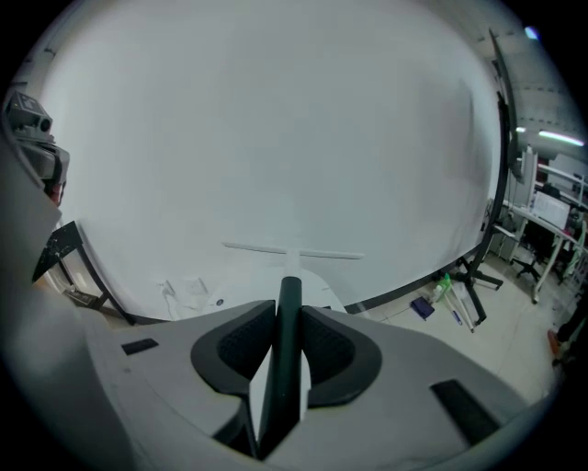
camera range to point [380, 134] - 378 millimeters
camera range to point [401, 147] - 402 millimeters
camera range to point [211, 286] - 525 millimeters
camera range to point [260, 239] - 482 millimeters
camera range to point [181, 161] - 331 millimeters
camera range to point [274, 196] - 428 millimeters
